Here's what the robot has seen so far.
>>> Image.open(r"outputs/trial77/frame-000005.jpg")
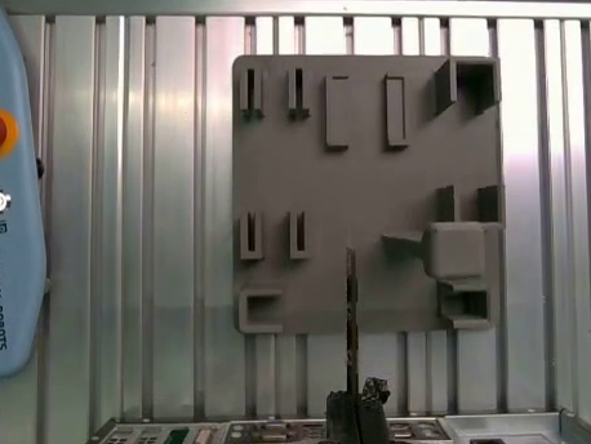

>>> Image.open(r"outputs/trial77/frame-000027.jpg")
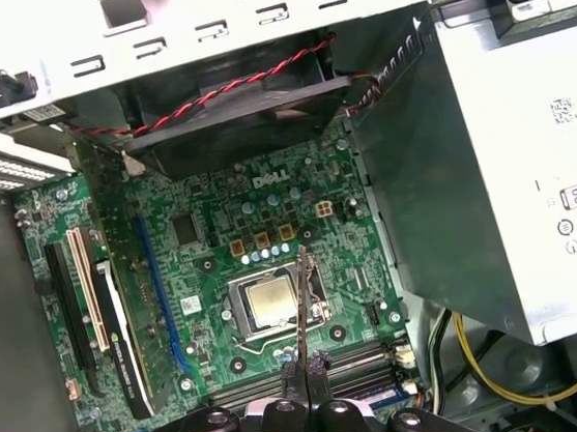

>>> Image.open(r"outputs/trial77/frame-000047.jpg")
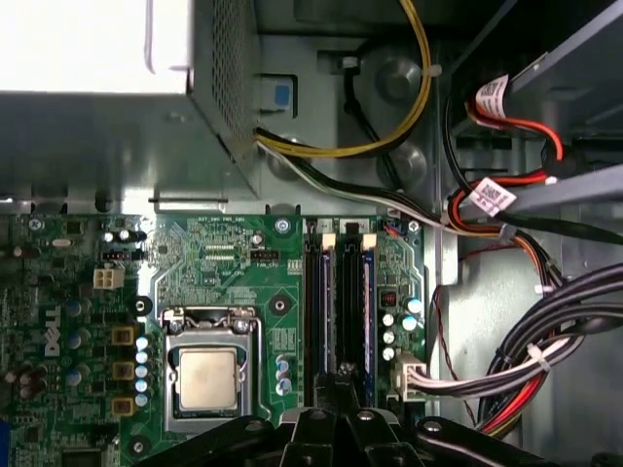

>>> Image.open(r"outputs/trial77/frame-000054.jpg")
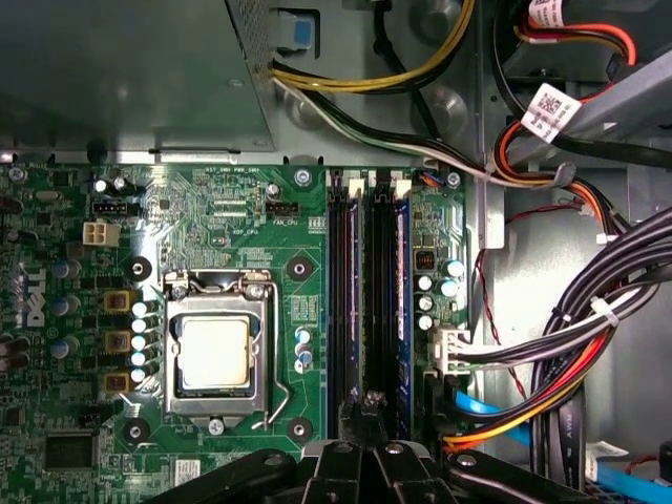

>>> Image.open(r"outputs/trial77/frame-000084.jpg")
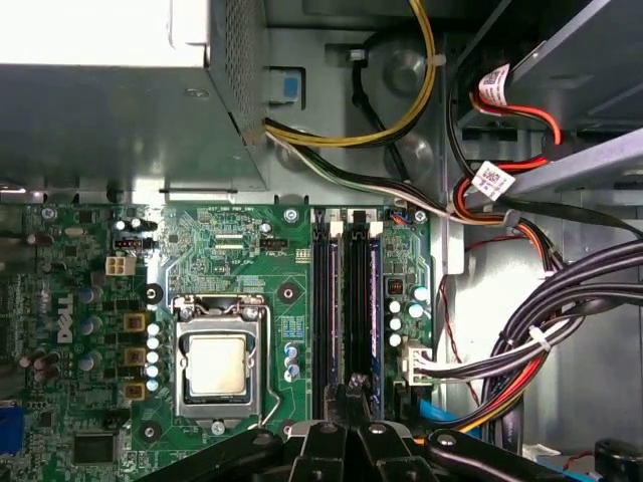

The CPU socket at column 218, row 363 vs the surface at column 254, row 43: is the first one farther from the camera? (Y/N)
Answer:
Y
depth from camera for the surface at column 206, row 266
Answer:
Roughly 22.0 cm
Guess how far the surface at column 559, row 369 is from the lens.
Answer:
Roughly 24.6 cm
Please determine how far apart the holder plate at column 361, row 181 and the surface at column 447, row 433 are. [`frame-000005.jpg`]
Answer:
Roughly 19.3 cm
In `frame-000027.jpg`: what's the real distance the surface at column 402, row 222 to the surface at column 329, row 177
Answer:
Roughly 6.4 cm
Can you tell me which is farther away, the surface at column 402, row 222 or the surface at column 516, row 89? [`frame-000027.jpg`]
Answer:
The surface at column 402, row 222
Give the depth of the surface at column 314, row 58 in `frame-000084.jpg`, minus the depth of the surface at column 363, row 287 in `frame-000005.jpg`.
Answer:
-15.7 cm
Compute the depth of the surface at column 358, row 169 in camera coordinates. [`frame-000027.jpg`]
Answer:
Roughly 31.1 cm
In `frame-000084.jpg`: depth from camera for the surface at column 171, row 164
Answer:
Roughly 16.7 cm
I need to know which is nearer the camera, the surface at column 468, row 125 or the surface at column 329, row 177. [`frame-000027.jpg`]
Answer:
The surface at column 468, row 125
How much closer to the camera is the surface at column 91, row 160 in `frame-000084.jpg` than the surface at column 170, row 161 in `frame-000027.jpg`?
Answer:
3.4 cm
